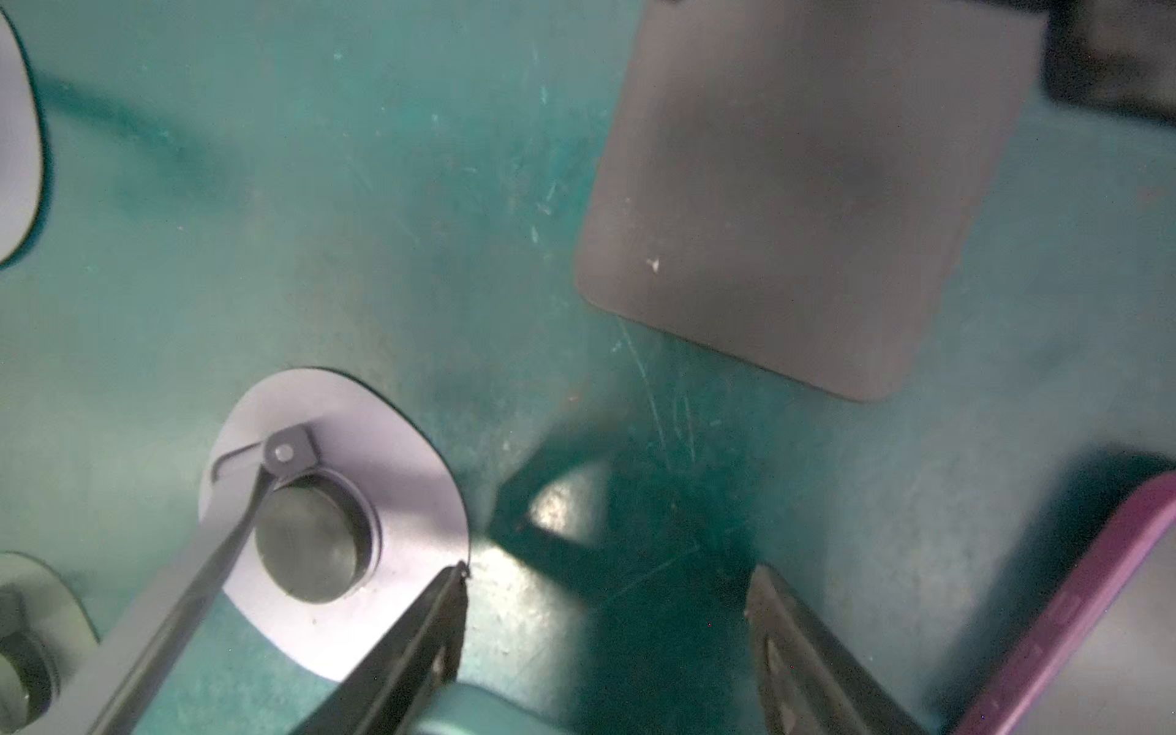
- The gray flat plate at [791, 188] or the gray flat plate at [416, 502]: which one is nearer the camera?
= gray flat plate at [791, 188]
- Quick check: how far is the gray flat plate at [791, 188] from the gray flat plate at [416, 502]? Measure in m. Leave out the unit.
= 0.114
